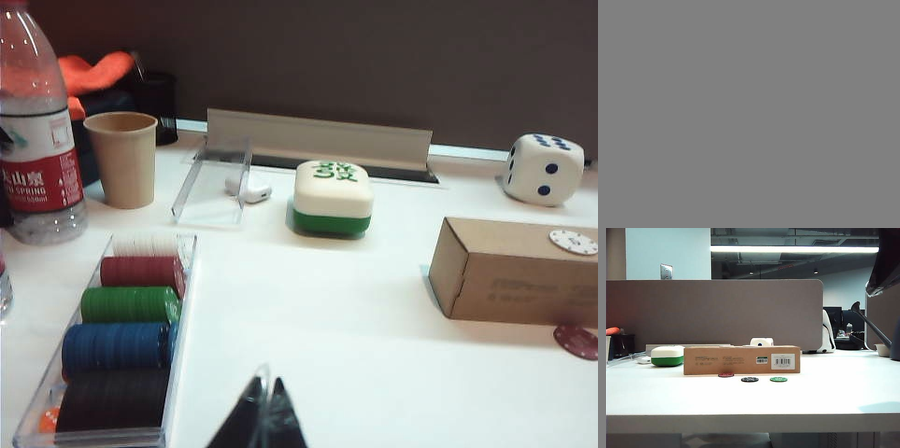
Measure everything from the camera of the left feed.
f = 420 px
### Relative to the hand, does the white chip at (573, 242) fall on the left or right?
I'm going with right.

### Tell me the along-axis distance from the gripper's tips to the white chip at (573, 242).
24.7 cm along the approach axis.

